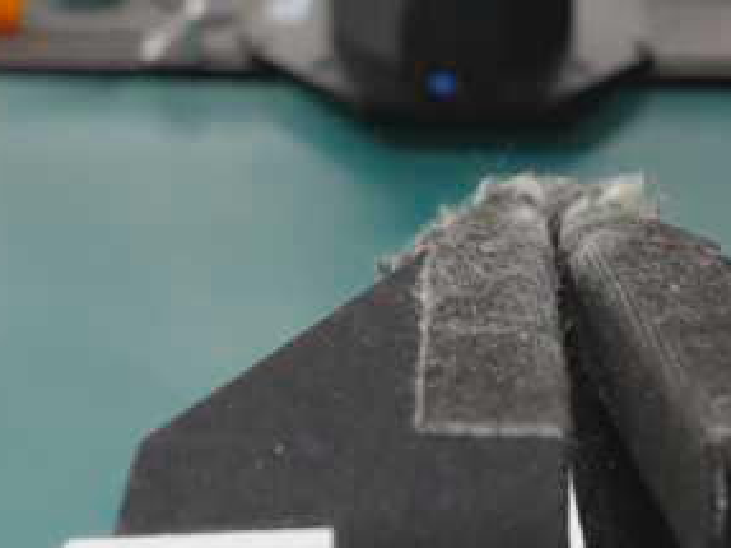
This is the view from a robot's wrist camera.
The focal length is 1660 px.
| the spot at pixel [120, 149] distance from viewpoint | 76.3 cm |
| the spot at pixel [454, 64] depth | 78.6 cm |
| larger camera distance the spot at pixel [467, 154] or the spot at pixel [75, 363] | The spot at pixel [467, 154] |
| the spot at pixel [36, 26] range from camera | 86.7 cm |
